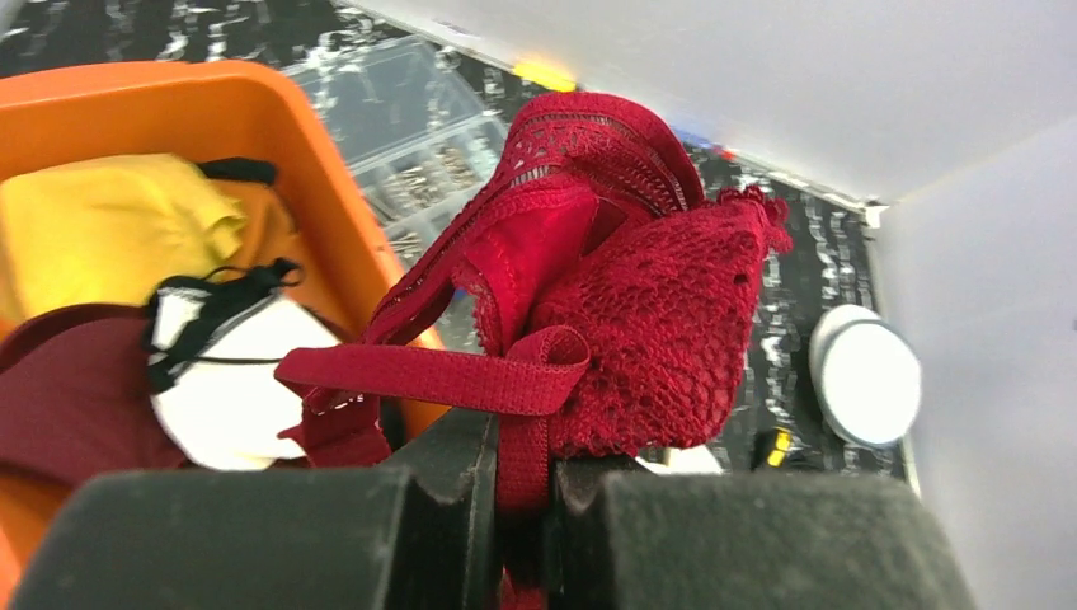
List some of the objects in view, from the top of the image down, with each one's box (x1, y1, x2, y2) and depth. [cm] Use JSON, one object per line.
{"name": "clear plastic organizer box", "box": [287, 37, 507, 351], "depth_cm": 57.4}
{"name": "orange plastic bin", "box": [0, 61, 401, 602], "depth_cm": 42.5}
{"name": "maroon cloth", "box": [277, 93, 790, 516], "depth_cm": 9.8}
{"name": "yellow cloth", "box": [0, 155, 246, 323], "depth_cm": 39.2}
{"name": "white and black garment", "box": [146, 259, 339, 470], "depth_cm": 37.4}
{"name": "maroon cloth", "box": [0, 305, 187, 485], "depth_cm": 31.8}
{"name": "white and black garment", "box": [809, 305, 922, 449], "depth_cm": 71.2}

